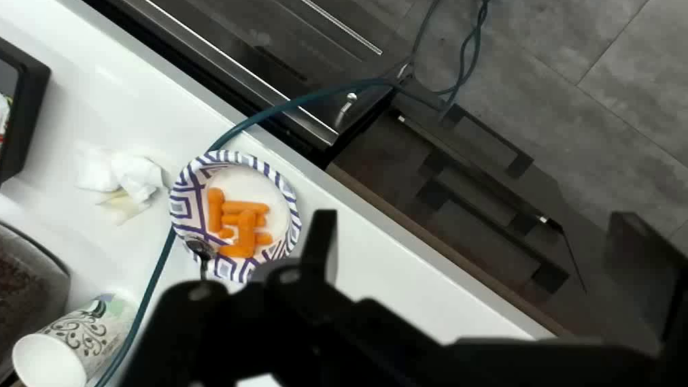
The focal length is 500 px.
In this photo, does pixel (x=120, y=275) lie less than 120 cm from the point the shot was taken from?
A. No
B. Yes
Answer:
B.
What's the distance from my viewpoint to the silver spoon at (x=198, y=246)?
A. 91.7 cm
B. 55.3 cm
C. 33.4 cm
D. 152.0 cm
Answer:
B.
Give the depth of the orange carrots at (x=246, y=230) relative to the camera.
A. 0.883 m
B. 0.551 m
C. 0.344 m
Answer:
B.
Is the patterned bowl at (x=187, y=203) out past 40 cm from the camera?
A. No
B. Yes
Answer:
B.
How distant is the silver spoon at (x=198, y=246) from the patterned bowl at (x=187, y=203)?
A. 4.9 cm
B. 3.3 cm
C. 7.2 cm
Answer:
A.
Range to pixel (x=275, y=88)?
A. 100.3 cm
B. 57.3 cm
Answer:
B.
